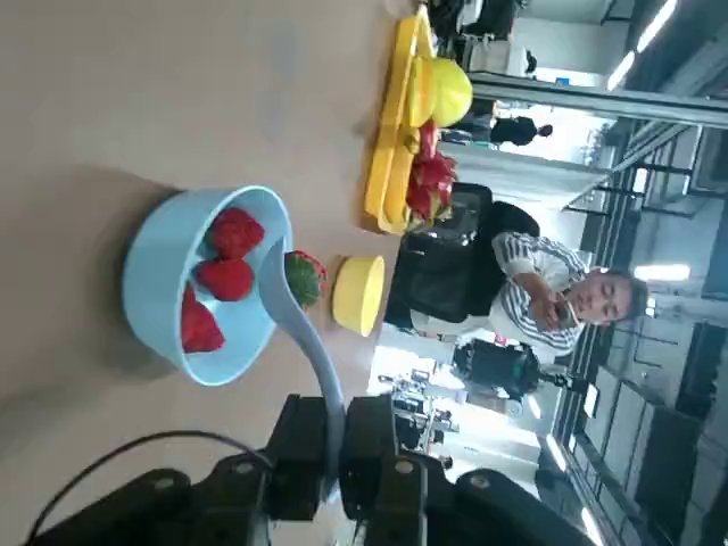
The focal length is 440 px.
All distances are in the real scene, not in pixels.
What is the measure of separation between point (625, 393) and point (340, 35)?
23.100ft

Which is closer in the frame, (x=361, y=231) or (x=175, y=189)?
(x=175, y=189)

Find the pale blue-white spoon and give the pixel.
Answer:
[298,322]

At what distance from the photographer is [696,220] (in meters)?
5.532

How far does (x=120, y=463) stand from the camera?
0.260 metres

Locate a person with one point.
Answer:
[547, 298]

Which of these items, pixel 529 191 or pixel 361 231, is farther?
pixel 529 191

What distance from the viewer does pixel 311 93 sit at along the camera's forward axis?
40.7 cm

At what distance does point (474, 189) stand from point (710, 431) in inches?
156.29

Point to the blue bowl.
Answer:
(154, 282)

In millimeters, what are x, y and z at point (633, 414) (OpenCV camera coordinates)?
(3539, 1826, 5814)

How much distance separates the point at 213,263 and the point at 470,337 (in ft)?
7.723

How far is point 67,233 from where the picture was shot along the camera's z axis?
19.5 cm

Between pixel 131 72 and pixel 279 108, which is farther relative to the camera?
pixel 279 108

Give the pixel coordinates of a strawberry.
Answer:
(303,278)

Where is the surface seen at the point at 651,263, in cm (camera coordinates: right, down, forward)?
(417.2, -21.2, 641.9)

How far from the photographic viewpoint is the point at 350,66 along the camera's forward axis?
19.28 inches

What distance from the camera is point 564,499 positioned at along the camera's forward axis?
629.1 centimetres

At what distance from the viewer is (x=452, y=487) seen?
10.2cm

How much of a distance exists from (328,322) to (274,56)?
1.189ft

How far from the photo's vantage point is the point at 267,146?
35.0 centimetres
